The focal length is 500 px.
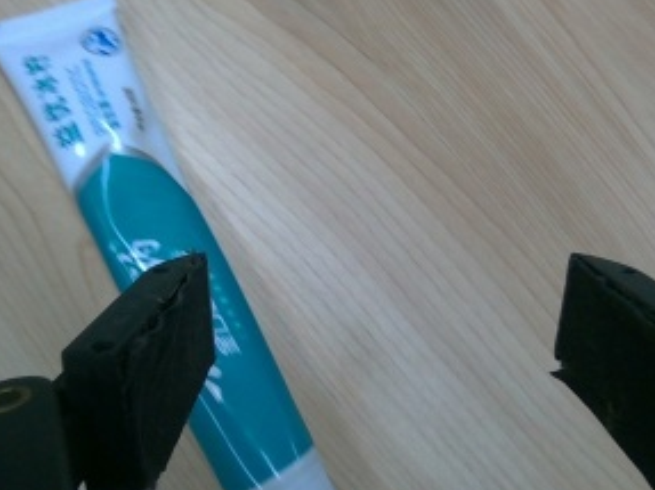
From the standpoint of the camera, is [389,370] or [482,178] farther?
[482,178]

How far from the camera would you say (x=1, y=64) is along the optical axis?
0.169 m

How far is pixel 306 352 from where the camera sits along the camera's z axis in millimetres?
174

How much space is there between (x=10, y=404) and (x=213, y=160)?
131 mm

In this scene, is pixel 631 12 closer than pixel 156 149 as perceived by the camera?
No

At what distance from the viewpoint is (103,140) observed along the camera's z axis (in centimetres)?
16.0

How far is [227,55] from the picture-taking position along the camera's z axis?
0.194 meters

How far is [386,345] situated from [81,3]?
16.4 cm

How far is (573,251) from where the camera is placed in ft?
0.651

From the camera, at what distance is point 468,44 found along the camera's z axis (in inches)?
8.38

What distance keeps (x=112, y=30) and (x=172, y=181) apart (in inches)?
2.38

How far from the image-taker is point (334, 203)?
187 mm

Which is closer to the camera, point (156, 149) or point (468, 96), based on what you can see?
point (156, 149)

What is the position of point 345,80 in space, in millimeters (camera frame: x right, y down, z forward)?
(8, -66, 200)

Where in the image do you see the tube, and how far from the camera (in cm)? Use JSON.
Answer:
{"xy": [158, 233], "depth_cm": 15.4}

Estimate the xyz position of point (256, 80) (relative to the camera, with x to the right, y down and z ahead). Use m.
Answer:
(-0.027, -0.064, 0.194)

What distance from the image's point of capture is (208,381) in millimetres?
148

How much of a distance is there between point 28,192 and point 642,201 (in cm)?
24.1
